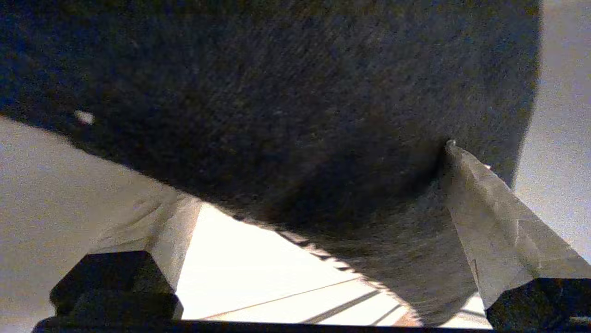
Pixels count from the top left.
depth at point 50,181	0.116 meters
point-to-point distance point 54,183–point 50,215	0.013 meters
depth at point 54,183	0.117 meters
viewer distance to point 68,191	0.121 meters
point 68,191 to point 43,229 dist	0.018 meters
